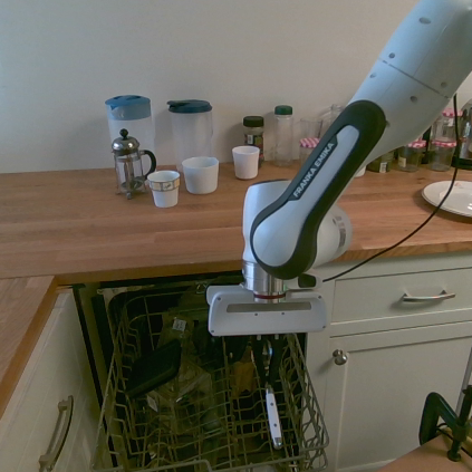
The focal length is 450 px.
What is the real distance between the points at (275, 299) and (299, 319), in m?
0.060
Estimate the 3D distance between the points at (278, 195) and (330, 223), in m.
0.102
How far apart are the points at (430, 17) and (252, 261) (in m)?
0.420
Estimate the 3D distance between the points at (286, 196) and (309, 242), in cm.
6.8
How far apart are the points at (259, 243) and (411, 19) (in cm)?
33.9
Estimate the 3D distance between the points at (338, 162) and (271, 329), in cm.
32.9
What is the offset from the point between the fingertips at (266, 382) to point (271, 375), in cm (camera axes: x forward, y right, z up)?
-1.2, 0.9, 1.6
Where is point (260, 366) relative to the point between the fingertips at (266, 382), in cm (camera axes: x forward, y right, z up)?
-1.6, -1.0, 3.2
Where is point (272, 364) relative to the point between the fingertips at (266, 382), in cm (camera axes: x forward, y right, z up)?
-1.4, 1.1, 3.6
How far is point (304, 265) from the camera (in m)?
0.591
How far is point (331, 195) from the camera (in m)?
0.566
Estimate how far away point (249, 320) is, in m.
0.743
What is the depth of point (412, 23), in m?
0.543
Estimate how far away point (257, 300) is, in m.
0.742
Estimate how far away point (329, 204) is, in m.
0.573
